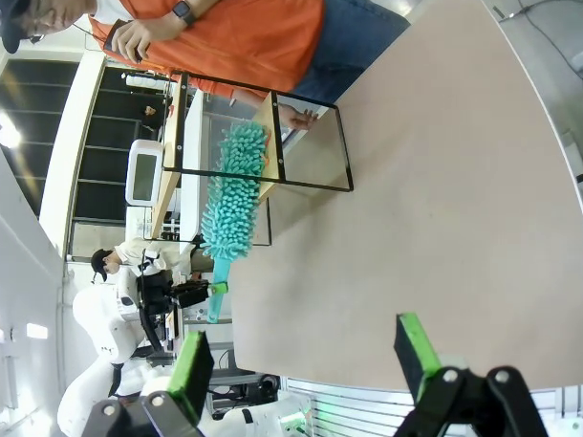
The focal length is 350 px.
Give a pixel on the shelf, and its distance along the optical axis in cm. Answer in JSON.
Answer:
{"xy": [273, 131], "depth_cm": 62.0}

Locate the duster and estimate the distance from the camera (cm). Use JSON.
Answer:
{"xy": [232, 192], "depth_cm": 65.2}

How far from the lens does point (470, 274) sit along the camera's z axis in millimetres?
410

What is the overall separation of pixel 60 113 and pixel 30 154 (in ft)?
3.396

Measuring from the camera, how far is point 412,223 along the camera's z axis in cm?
51.6

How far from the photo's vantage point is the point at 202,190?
220.5 centimetres

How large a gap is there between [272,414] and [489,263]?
87.3cm

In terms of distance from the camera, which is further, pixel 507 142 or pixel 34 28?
pixel 34 28

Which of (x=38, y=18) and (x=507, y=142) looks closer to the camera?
(x=507, y=142)

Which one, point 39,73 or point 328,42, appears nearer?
point 328,42

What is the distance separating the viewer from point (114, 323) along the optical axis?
62.0 centimetres

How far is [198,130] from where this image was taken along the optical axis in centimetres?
220.2

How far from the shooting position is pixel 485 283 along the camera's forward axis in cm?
38.9

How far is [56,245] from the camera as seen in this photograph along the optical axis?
498.7 centimetres

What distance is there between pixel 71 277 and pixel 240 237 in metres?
6.069

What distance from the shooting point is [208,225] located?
2.236 feet

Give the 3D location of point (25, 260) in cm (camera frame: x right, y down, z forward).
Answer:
(-314.8, 48.3, 315.8)

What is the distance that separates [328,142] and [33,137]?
6.763 m

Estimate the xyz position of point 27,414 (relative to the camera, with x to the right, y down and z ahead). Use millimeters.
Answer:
(-2987, 2193, 2535)
